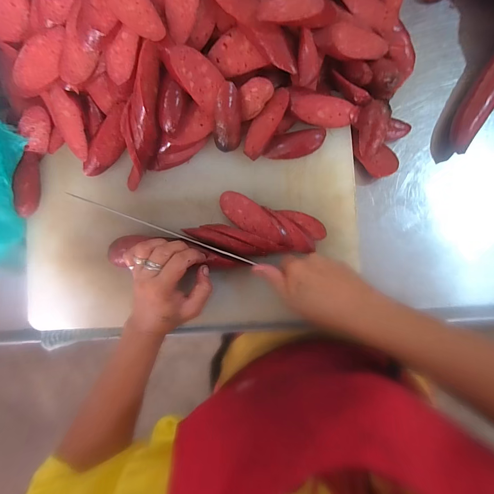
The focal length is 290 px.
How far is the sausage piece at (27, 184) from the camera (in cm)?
37.8
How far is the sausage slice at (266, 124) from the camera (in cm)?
35.7
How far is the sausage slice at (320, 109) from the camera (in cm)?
35.7
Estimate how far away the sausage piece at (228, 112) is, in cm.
35.3
